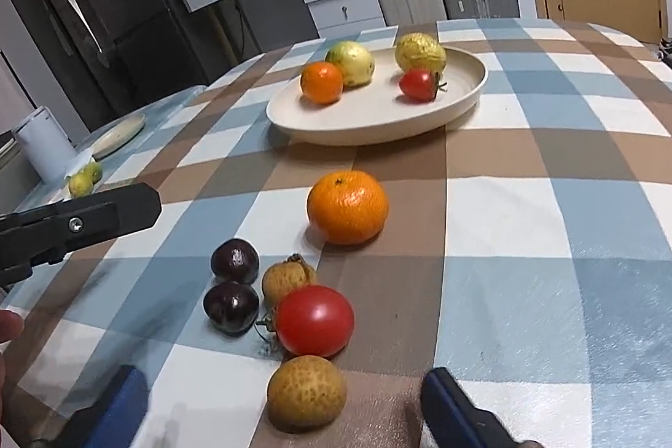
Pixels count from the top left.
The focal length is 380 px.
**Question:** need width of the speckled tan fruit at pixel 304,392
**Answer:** About 1.1 inches.

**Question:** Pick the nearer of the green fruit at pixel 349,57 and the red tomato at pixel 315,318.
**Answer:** The red tomato is nearer.

